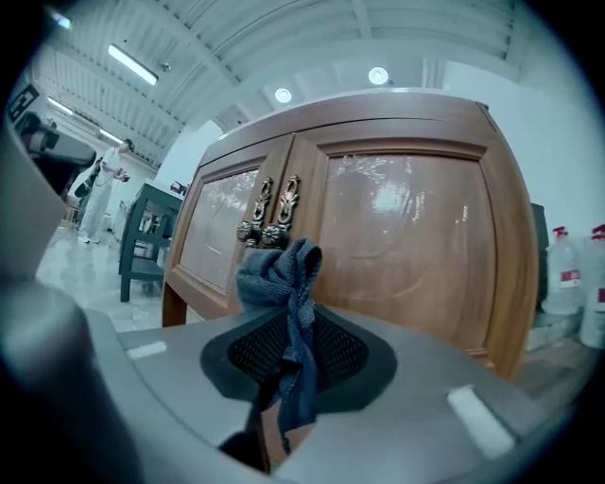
<question>How far does the dark-blue cloth seen at x=282, y=275 lie from the point of view of this shot? I need it in millimeters. Format: JSON</question>
<answer>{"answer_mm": 102}</answer>
<question>What's the difference between how far the spot at pixel x=284, y=163 is and how far the spot at pixel x=395, y=134 is from the camera? I need it in millimeters. Format: JSON</question>
<answer>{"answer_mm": 51}</answer>
<question>Is the spot at pixel x=268, y=111 nearer the camera than the spot at pixel x=207, y=198, or is it the reverse? Format: JSON</question>
<answer>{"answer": "spot at pixel x=207, y=198"}</answer>
